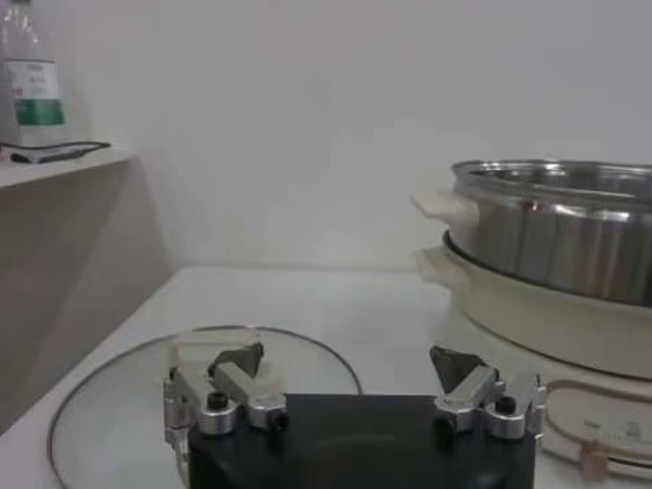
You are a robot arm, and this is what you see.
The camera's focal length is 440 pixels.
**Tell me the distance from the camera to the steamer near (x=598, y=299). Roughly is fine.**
~30 cm

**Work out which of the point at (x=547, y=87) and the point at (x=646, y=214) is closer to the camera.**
The point at (x=646, y=214)

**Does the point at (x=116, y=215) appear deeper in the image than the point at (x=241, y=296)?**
Yes

